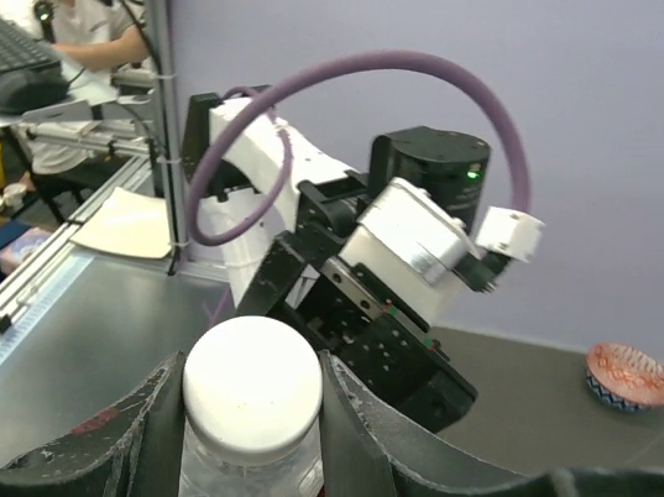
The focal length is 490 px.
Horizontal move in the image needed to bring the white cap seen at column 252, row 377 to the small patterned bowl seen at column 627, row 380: right.
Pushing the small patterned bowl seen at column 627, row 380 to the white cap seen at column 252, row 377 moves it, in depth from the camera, closer
